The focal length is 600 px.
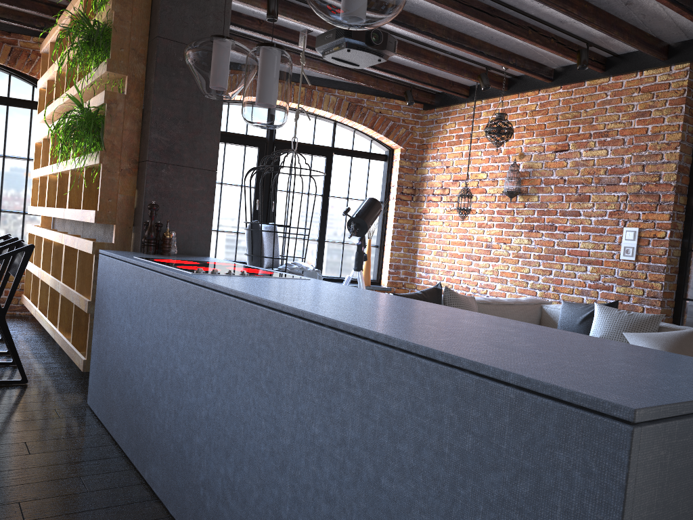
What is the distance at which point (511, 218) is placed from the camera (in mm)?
5747

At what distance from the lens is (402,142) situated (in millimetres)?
6783

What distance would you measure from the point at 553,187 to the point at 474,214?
0.86 m

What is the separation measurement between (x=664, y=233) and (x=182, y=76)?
362 centimetres

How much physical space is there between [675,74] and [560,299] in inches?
78.1

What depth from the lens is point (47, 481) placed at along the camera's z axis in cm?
227

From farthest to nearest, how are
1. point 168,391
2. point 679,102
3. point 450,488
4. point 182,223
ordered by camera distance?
point 679,102 → point 182,223 → point 168,391 → point 450,488

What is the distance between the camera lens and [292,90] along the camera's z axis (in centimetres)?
640

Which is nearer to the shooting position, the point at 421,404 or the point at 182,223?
the point at 421,404

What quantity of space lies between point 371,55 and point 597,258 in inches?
104

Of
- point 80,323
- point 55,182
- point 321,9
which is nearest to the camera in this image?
point 321,9

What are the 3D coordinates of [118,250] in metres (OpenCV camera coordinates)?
(-1.23, -0.07, 3.22)

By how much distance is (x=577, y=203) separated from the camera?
5.17m

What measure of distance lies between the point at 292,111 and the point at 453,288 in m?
2.63

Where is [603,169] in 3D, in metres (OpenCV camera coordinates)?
(2.14, -0.78, 4.99)

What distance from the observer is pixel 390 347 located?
1.17 metres

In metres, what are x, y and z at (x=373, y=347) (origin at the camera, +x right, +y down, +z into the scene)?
(0.05, 0.17, 1.20)

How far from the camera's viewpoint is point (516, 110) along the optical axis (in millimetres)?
5782

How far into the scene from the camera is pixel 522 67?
5154 millimetres

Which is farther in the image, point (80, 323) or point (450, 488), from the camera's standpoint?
point (80, 323)

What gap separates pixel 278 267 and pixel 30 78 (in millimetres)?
3119

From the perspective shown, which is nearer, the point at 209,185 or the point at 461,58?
the point at 209,185

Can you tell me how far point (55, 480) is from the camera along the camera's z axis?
2.29 meters
